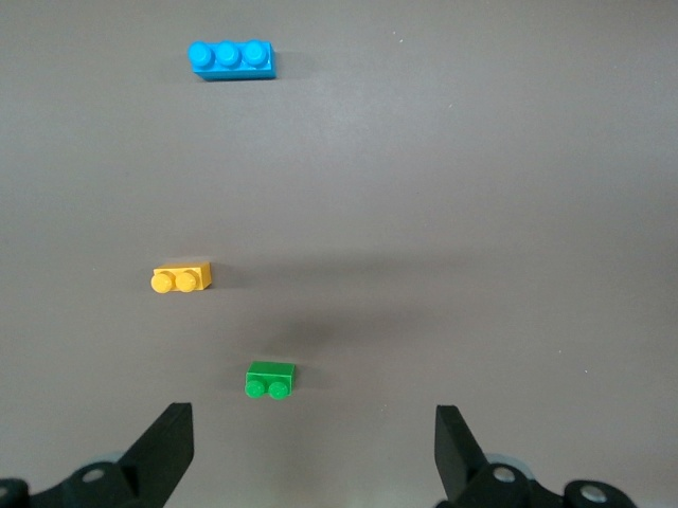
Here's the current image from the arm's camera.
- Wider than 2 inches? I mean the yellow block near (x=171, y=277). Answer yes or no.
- No.
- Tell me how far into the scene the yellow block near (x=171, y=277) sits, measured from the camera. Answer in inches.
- ~20.7 inches.
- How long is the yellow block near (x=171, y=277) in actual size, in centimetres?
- ~7.1 centimetres.
